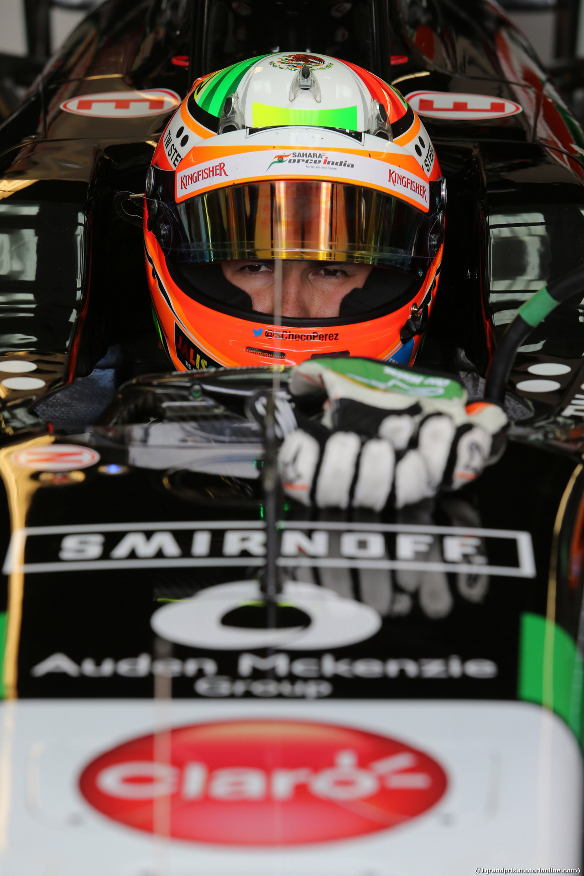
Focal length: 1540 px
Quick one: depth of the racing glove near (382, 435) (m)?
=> Measured from the camera, the racing glove near (382, 435) is 1.074 meters away.
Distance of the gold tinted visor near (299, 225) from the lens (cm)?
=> The gold tinted visor near (299, 225) is at a depth of 137.1 centimeters.
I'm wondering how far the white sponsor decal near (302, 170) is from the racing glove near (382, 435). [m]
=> From the racing glove near (382, 435) to the white sponsor decal near (302, 170) it is 0.375 meters.
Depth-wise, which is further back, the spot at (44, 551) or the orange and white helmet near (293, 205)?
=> Of the two, the spot at (44, 551) and the orange and white helmet near (293, 205), the farther is the orange and white helmet near (293, 205).
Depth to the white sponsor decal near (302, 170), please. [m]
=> The white sponsor decal near (302, 170) appears at a camera distance of 1.360 meters.
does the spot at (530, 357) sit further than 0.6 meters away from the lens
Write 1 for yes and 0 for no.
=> 1
